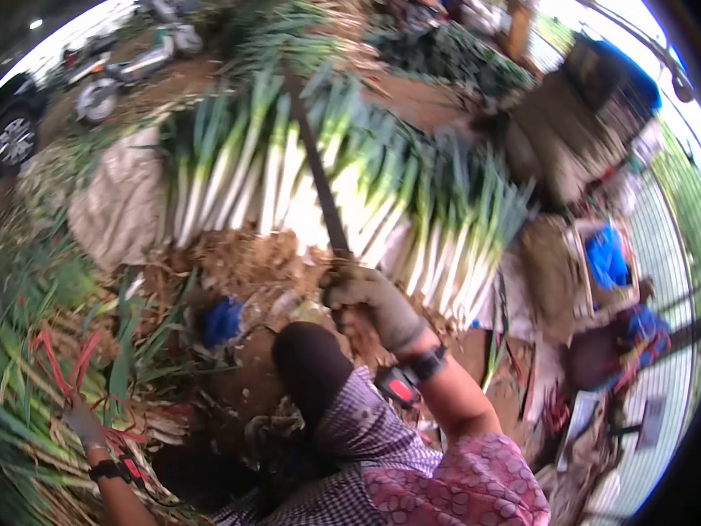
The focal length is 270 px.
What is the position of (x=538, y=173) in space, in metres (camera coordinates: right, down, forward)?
(0.896, -0.399, 0.982)

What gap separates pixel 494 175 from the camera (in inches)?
36.96

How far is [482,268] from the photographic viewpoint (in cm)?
87.7

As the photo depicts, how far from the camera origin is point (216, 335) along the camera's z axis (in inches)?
28.81

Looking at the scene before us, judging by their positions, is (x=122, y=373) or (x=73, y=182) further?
(x=73, y=182)

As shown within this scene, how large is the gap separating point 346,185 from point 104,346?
89.9 cm

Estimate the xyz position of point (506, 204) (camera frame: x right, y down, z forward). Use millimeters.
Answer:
(632, -222, 927)

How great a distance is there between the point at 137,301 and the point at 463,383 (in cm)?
96.5

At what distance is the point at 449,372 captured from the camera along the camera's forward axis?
30.8cm

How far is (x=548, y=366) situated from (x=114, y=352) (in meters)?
1.48

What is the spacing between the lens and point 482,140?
44.08 inches

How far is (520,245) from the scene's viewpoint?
3.058 ft

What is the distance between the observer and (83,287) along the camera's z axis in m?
0.61

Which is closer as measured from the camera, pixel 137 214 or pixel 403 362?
pixel 403 362

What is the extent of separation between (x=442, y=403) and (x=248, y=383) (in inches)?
25.22

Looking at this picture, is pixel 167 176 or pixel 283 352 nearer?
pixel 283 352

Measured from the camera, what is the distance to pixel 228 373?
28.84 inches

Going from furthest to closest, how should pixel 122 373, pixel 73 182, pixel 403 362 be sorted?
pixel 73 182 → pixel 122 373 → pixel 403 362

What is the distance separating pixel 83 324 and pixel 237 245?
547mm

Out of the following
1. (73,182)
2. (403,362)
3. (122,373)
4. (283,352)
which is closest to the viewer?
(403,362)

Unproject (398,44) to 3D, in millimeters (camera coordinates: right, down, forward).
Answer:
(406, -1532, 1425)

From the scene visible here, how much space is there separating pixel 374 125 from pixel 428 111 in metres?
0.61

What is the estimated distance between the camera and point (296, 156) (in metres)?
0.76
